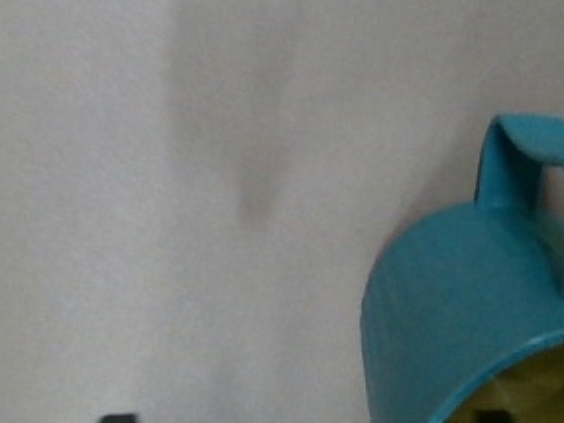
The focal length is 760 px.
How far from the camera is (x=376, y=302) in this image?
0.207 metres

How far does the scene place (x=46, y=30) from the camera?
209mm

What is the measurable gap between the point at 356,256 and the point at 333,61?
5.7 centimetres

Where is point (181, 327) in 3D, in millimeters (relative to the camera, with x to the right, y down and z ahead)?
(-29, 34, 230)

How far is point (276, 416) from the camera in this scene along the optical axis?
237 mm

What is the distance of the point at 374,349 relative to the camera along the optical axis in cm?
18.9

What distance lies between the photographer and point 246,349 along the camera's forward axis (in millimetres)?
231

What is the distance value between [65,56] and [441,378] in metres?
0.135

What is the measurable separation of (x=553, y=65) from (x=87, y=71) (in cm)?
13.0

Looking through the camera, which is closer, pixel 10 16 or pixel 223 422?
pixel 10 16

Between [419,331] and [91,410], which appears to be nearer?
[419,331]

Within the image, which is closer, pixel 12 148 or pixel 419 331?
pixel 419 331

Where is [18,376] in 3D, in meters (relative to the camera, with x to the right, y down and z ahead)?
(-0.077, 0.048, 0.236)

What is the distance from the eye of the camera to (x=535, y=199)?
0.202 meters

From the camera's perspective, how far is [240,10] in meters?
0.206

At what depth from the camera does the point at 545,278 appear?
15.8cm

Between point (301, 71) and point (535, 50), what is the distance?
0.066m

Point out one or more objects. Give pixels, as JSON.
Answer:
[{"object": "dark teal cup", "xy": [549, 355]}]
